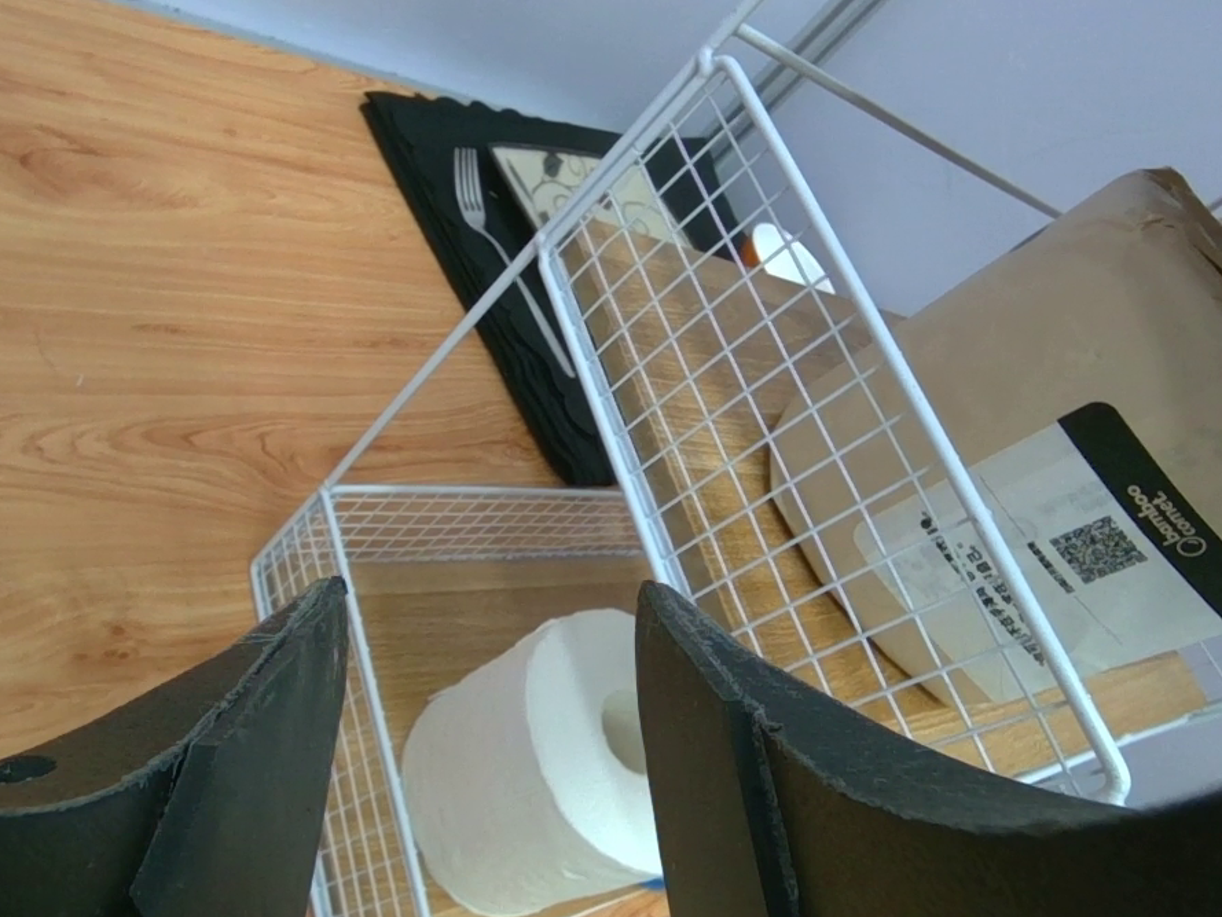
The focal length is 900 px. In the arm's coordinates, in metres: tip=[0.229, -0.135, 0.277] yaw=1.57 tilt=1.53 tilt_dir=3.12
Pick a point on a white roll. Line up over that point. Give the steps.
White roll: pixel (554, 759)
Where the gripper would land: (92, 901)
Offset right in the picture ≈ 0.131 m
Offset up in the picture ≈ 0.049 m
Picture right, in the arm's axes = (cos(yaw), sin(yaw)) = (cos(1.57), sin(1.57)) = (0.001, 1.000)
Picture up, in the arm's axes = (-sin(yaw), cos(yaw)) = (-1.000, 0.001)
Move = offset right · picture right + offset up · picture up = 0.131 · (0.001, 1.000) + 0.049 · (-1.000, 0.001) = (-0.049, 0.131) m
Target = tip + move = (0.229, -0.135) + (-0.049, 0.131) = (0.180, -0.004) m
Distance to move = √((-0.049)² + 0.131²) = 0.140 m
Lined up already (within 0.02 m)? 0.140 ≥ 0.02, so no
